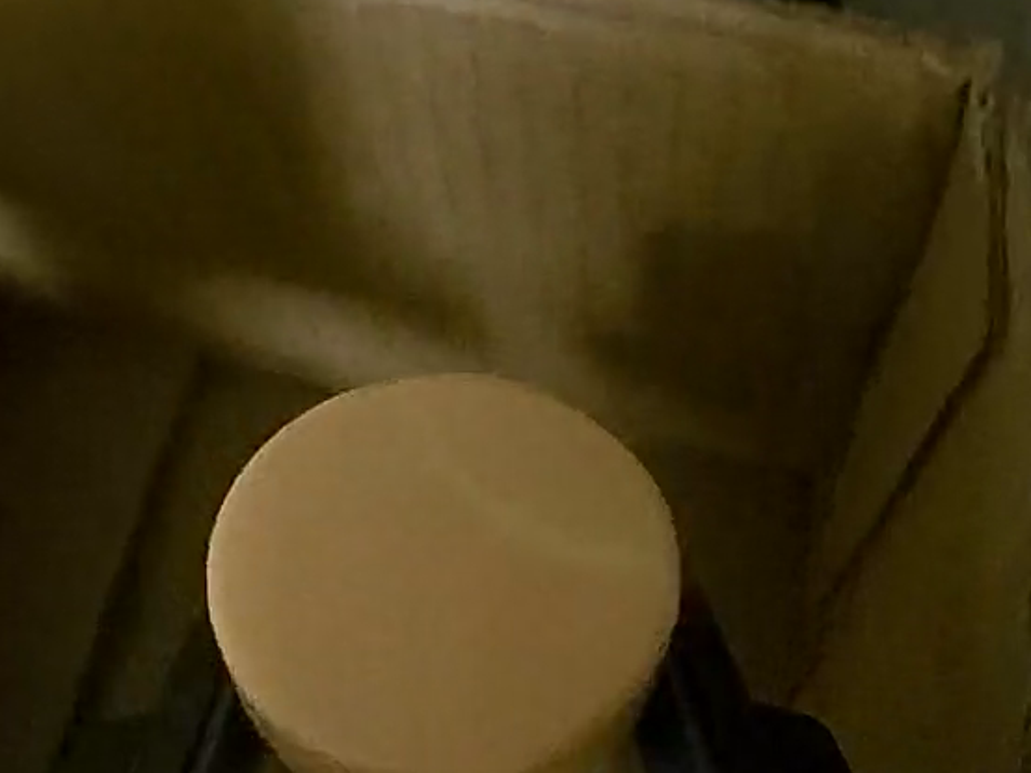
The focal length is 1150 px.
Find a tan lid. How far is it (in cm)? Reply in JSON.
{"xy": [443, 570], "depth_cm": 9.4}
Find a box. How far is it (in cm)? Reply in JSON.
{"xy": [80, 209], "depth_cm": 23.1}
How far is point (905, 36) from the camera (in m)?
0.136
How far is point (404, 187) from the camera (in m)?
0.193
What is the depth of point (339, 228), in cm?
21.2
